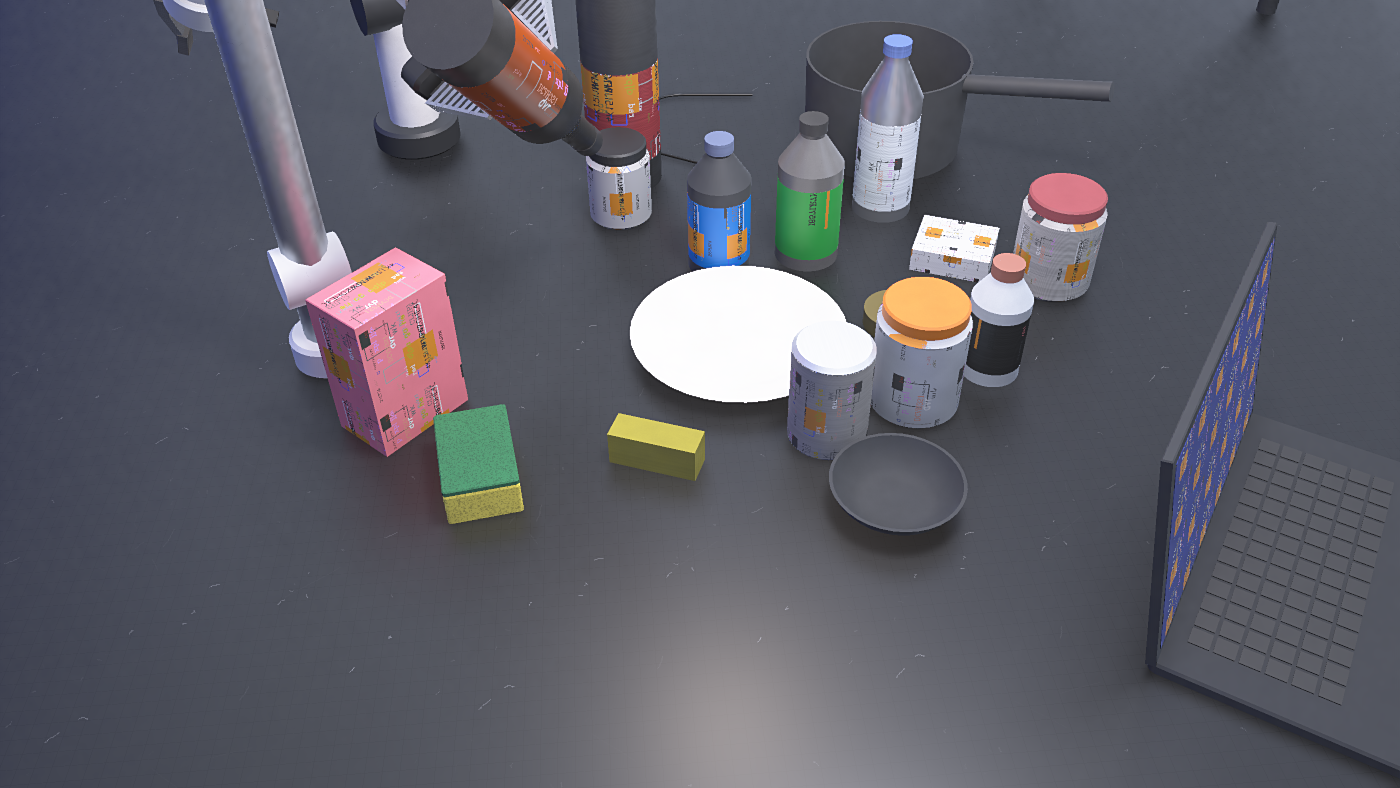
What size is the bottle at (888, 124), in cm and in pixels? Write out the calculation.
Physical size ≈ 21.1 cm
Endpoints: (877, 221), (899, 35)
Size in pixels = √((899 − 877)² + (221 − 35)²) = 187 px
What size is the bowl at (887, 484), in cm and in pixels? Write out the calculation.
Physical size ≈ 11.7 cm
Endpoints: (830, 484), (966, 484)
Size in pixels = 966 − 830 = 136 px
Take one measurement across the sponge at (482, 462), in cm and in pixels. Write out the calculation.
Physical size ≈ 6.5 cm
Endpoints: (439, 470), (514, 457)
Size in pixels = √((514 − 439)² + (470 − 457)²) = 76 px
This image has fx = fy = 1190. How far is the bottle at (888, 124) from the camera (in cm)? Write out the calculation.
Distance from the camera = focal length × physical size ÷ size in pixels = 1190 × 21.1 ÷ 187 = 134.3 cm
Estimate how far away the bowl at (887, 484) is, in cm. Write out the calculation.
Distance from the camera = focal length × physical size ÷ size in pixels = 1190 × 11.7 ÷ 136 = 102.4 cm
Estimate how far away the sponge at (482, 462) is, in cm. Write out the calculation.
Distance from the camera = focal length × physical size ÷ size in pixels = 1190 × 6.5 ÷ 76 = 101.8 cm
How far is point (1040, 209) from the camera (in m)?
1.201
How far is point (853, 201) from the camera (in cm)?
139.0
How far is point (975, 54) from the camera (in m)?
1.693
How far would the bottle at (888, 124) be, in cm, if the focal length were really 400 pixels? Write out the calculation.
Distance from the camera = focal length × physical size ÷ size in pixels = 400 × 21.1 ÷ 187 = 45.1 cm
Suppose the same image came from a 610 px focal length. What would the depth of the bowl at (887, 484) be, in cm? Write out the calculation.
Distance from the camera = focal length × physical size ÷ size in pixels = 610 × 11.7 ÷ 136 = 52.5 cm
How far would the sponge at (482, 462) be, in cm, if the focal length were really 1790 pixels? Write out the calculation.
Distance from the camera = focal length × physical size ÷ size in pixels = 1790 × 6.5 ÷ 76 = 153.1 cm
